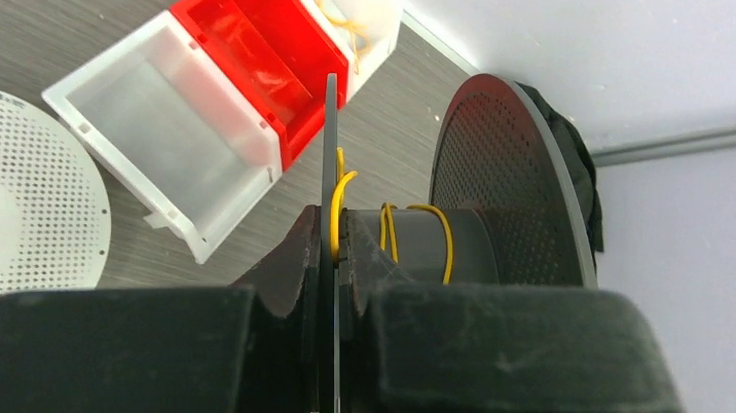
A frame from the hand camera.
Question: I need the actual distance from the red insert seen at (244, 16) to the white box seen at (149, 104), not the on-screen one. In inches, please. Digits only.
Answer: 5.8

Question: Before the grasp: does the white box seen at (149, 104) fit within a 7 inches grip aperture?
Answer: Yes

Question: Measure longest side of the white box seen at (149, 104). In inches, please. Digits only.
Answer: 7.1

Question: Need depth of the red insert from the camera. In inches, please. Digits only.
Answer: 19.3

